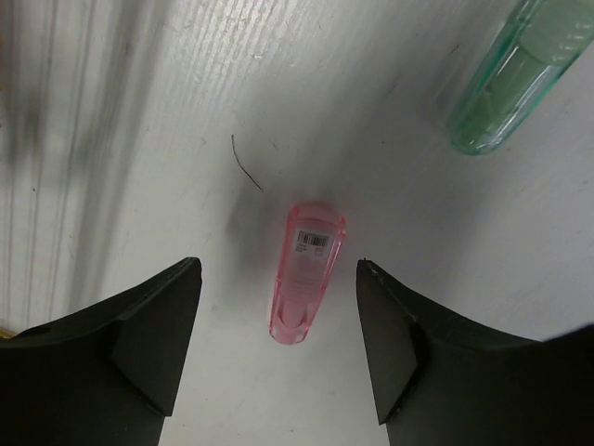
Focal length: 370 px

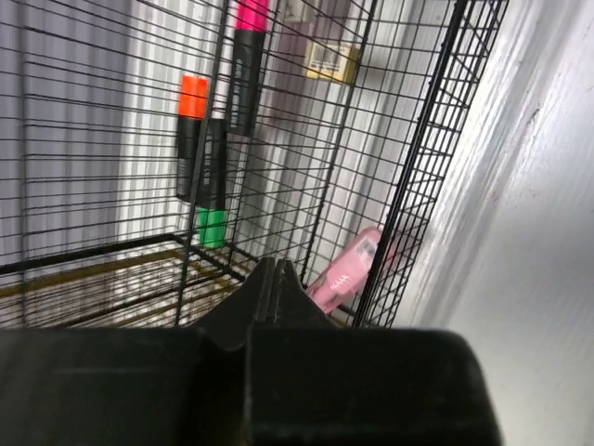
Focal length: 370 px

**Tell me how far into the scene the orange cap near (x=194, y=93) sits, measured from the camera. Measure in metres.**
Looking through the camera, the orange cap near (x=194, y=93) is about 0.293m away.

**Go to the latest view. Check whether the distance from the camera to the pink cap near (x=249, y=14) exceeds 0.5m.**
no

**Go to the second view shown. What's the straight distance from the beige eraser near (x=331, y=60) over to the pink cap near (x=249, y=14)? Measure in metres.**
As the crow flies, the beige eraser near (x=331, y=60) to the pink cap near (x=249, y=14) is 0.072m.

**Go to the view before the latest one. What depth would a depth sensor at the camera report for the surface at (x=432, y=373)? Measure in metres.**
The camera is separated from the surface at (x=432, y=373) by 0.068m.

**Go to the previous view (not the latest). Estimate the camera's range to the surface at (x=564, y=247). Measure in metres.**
In camera coordinates, the surface at (x=564, y=247) has a depth of 0.164m.

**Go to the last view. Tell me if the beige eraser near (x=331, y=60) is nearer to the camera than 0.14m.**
no

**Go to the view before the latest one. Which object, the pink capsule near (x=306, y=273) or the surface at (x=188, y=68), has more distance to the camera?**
Of the pink capsule near (x=306, y=273) and the surface at (x=188, y=68), the more distant from the viewpoint is the pink capsule near (x=306, y=273).

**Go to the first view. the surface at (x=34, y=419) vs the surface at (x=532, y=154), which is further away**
Depth comparison of the surface at (x=34, y=419) and the surface at (x=532, y=154): the farther is the surface at (x=532, y=154).

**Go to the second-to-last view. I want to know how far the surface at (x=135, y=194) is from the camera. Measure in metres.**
The depth of the surface at (x=135, y=194) is 0.172m.

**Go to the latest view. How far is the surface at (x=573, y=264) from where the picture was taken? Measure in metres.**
The estimated depth of the surface at (x=573, y=264) from the camera is 0.206m.

